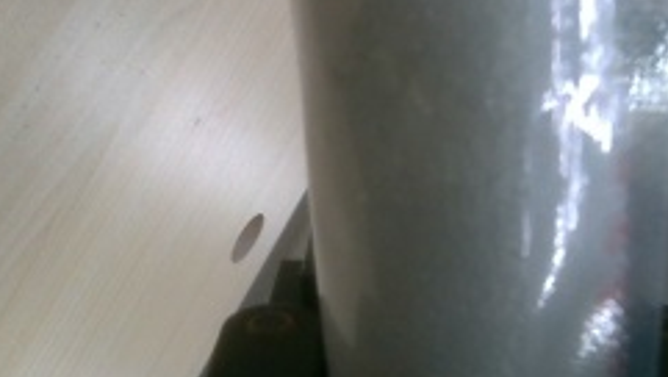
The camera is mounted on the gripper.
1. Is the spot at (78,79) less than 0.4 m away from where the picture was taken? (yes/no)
Yes
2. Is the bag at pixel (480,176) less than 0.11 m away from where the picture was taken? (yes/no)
Yes
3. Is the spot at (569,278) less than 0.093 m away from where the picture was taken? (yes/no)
Yes
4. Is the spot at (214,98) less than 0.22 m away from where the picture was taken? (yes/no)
No
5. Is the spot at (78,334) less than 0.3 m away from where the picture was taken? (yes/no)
No
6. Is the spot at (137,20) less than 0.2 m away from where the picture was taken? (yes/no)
No
